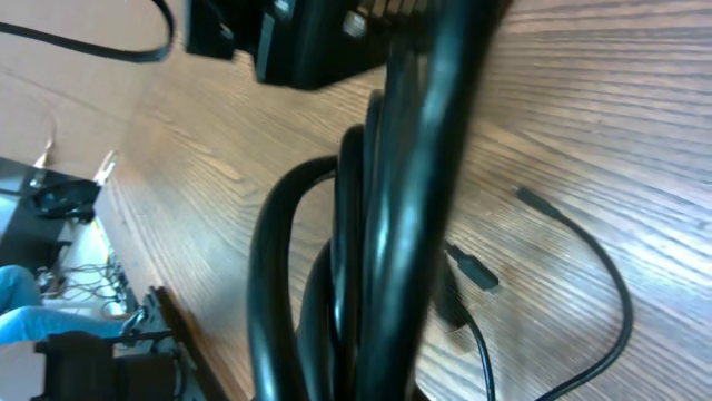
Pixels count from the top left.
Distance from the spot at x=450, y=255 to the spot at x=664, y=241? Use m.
About 0.129 m apart.
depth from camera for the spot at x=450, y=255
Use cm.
27.9 cm or so.
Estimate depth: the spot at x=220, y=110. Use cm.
About 54.9 cm from the camera.
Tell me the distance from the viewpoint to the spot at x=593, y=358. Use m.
Its depth is about 0.211 m.
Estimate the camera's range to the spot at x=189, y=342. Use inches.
Maybe 17.4 in.
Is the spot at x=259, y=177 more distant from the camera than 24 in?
No
